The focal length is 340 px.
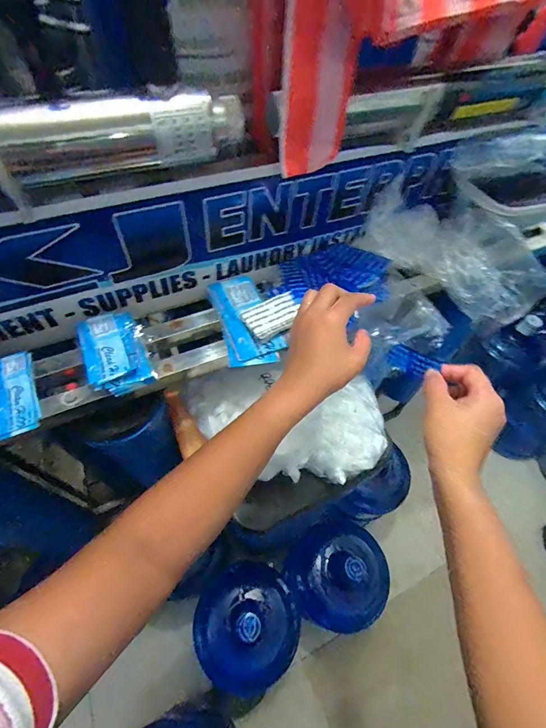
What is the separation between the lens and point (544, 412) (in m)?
1.306

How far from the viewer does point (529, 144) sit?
1.701 ft

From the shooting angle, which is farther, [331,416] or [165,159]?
[331,416]

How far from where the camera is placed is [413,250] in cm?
52.3

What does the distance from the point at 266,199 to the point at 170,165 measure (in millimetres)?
127

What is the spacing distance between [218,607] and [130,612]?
69.7 centimetres

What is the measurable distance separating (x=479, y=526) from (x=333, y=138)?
393 millimetres

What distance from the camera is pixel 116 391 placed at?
0.381 m

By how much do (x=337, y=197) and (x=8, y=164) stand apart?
359mm

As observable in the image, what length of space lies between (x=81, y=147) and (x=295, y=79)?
0.658 ft

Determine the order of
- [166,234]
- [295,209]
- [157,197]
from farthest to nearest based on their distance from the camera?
[295,209] → [166,234] → [157,197]

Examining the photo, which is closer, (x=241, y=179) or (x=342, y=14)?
(x=342, y=14)

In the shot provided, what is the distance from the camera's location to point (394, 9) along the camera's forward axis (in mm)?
244

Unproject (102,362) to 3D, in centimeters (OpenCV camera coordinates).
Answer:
(-19.3, -0.2, 38.5)

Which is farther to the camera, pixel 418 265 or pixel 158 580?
pixel 418 265

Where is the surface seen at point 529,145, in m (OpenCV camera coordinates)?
(0.392, -0.334, 0.520)

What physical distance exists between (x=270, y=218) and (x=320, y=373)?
9.20 inches

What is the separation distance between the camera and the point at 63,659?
8.75 inches

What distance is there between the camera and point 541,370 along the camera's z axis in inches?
50.57

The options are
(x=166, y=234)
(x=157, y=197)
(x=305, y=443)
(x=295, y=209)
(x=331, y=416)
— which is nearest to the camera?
(x=157, y=197)

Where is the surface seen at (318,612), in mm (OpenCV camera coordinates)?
(112, 619, 846)

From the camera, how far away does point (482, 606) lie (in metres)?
0.256

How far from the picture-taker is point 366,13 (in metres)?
0.292
